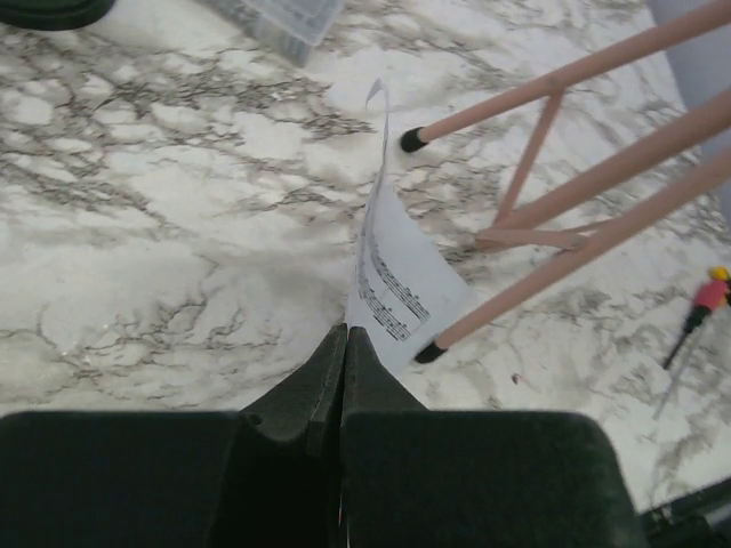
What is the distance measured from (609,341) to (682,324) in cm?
13.5

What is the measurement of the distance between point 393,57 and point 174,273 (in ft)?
1.00

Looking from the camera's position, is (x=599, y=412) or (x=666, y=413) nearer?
(x=599, y=412)

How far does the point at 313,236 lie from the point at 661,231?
18.20 inches

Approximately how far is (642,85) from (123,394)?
75.1 cm

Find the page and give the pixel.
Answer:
(394,275)

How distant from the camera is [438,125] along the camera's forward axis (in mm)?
375

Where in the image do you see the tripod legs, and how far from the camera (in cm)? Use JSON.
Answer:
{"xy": [571, 240], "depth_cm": 25.8}

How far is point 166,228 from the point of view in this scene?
307 millimetres

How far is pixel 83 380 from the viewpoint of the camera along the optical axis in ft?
0.86

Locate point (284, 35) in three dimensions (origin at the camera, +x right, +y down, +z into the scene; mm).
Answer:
(-70, -202, 368)

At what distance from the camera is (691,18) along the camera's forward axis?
0.731 ft

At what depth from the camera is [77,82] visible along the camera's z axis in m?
0.31

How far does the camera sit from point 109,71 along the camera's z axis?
1.053 feet

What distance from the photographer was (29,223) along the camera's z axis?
0.27 meters

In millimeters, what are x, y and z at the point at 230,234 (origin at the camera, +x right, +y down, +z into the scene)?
(-101, -33, 325)

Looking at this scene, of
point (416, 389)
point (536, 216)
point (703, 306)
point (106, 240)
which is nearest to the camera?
point (106, 240)

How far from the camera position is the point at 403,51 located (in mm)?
454

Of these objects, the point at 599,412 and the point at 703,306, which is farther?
the point at 703,306
